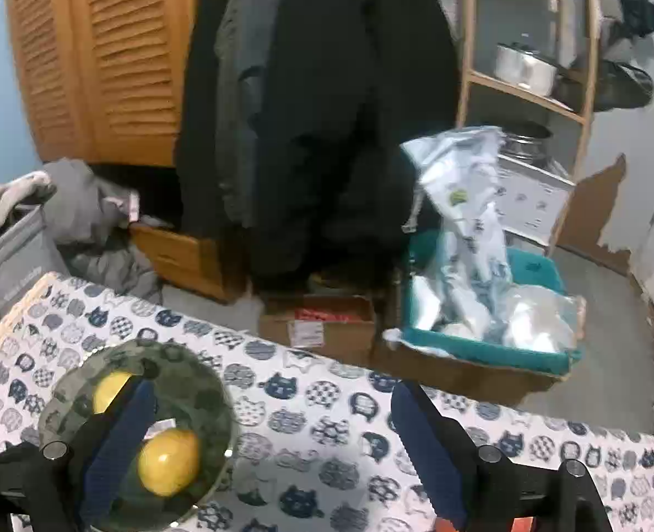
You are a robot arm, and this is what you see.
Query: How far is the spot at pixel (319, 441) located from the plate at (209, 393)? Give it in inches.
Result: 5.8 in
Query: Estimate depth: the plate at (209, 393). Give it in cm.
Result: 37.0 cm
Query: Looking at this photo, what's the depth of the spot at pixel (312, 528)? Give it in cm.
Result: 25.3 cm
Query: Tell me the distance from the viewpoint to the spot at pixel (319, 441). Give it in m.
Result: 0.324 m
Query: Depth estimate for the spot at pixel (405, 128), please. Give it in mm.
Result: 517 mm
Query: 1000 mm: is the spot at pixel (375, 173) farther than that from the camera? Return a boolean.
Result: False
